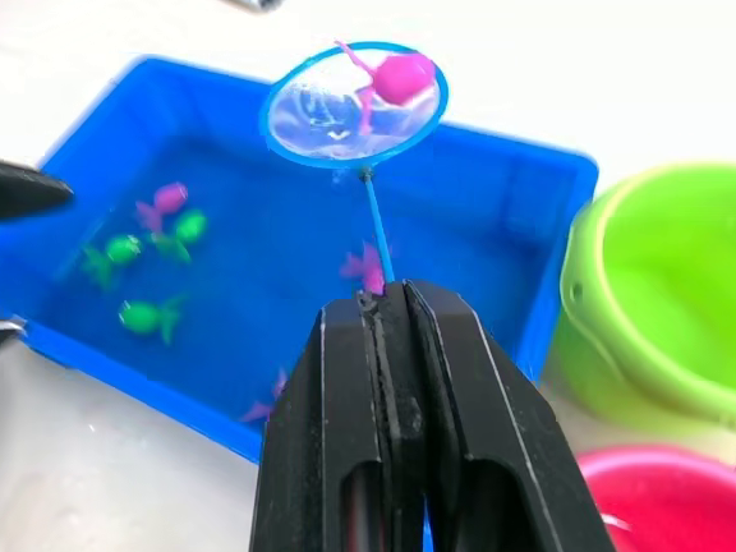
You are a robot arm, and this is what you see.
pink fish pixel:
(392, 76)
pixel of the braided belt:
not in view
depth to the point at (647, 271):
27 centimeters
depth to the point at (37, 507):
26 centimeters
